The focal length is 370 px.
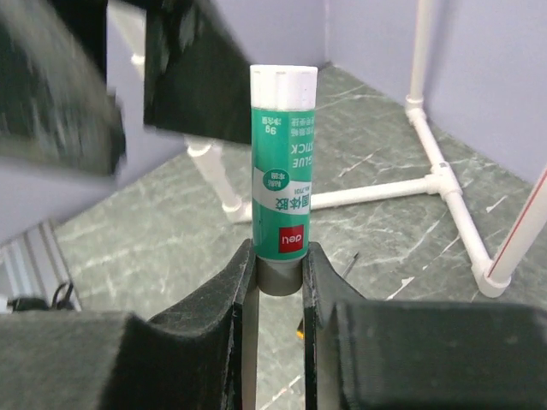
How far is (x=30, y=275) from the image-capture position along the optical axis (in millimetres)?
683

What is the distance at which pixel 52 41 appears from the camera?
0.07 metres

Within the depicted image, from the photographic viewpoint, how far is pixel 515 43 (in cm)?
49.9

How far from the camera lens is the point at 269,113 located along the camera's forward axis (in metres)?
0.11

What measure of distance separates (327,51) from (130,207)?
57.7 centimetres

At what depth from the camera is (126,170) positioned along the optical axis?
76.7 cm

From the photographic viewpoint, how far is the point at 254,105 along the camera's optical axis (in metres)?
0.11

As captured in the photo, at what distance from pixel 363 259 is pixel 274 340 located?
0.597ft

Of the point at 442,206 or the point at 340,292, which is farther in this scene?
the point at 442,206

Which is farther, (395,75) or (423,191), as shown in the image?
(395,75)

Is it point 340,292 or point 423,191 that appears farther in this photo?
point 423,191

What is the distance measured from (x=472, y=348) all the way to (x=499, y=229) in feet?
2.07

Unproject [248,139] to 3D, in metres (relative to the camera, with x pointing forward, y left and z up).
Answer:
(0.154, 0.010, 0.027)

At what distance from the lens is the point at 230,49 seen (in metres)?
0.15

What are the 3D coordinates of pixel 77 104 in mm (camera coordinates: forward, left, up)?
(70, 36, 18)

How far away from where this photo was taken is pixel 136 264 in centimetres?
65.6

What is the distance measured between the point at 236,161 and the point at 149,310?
0.32 m

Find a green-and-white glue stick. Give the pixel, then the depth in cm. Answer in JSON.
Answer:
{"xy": [282, 162], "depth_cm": 11.0}
